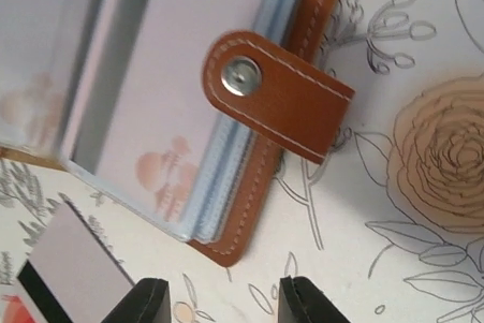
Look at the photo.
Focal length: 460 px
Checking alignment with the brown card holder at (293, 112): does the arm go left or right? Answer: Right, as far as I can tell.
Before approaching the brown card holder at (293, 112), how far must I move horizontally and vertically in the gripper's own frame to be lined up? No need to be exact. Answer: Move 2 centimetres right and 3 centimetres up.
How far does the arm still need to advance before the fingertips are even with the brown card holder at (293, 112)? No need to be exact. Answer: Roughly 3 centimetres ahead of the tips.
